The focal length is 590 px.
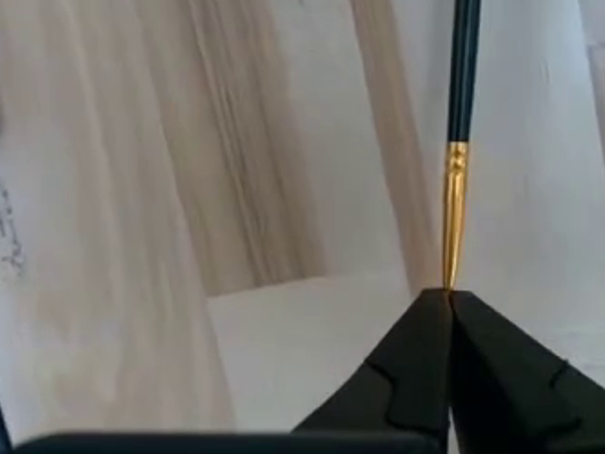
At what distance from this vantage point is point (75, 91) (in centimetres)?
13.1

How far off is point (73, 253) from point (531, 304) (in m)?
0.10

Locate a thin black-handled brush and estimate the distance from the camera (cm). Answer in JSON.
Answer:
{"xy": [467, 31], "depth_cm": 11.1}

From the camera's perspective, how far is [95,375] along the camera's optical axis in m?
0.14

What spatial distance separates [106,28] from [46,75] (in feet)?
0.05

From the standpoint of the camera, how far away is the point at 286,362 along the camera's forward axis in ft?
0.43

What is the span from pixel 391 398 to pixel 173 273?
0.08 meters

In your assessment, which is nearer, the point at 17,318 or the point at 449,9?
the point at 449,9

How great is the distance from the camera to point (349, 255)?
12.5 cm

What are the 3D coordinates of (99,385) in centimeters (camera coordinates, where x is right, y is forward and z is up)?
(-4.5, 14.2, -3.6)

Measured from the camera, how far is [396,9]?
11.4 centimetres

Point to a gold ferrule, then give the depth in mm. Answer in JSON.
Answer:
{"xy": [451, 211], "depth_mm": 119}

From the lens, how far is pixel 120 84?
0.13 m

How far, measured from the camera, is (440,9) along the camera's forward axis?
0.11 m

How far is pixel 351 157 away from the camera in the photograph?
12.1 cm

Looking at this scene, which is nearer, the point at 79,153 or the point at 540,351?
the point at 540,351

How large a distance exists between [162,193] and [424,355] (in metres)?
0.07

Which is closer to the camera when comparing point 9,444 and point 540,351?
point 540,351

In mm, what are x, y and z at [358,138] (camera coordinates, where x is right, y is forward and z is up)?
(12, 120, 18)
